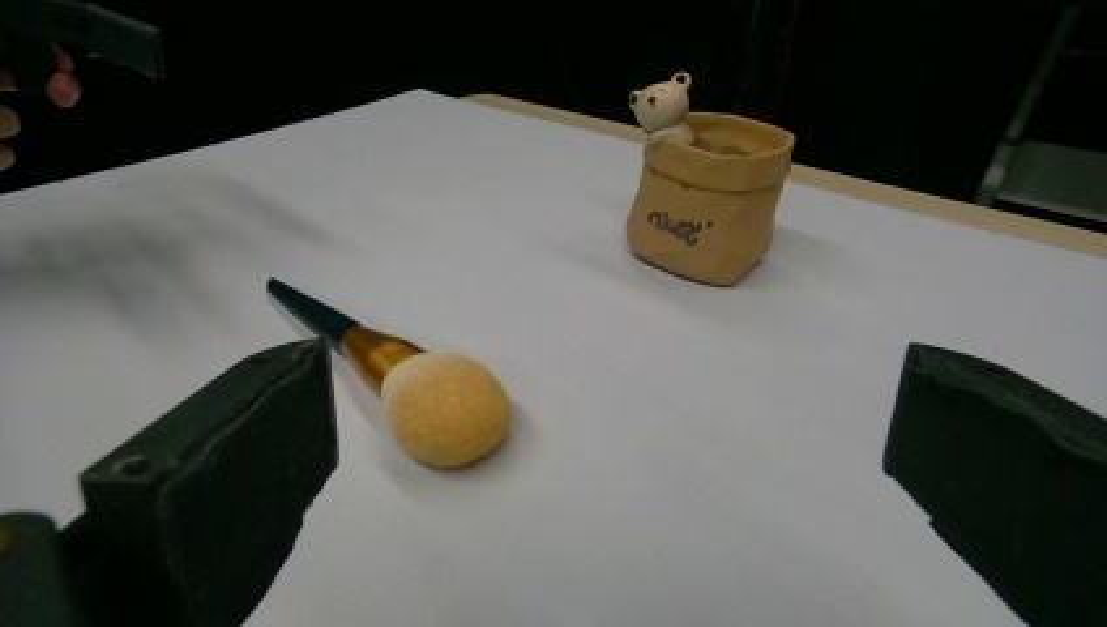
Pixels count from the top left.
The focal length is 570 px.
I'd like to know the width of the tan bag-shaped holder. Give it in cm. 7.5 centimeters
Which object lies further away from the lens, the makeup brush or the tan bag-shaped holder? The tan bag-shaped holder
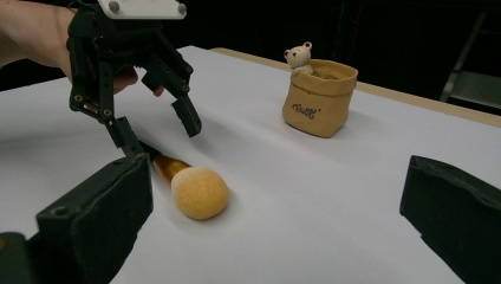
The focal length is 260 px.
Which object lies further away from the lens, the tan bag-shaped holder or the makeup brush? The tan bag-shaped holder
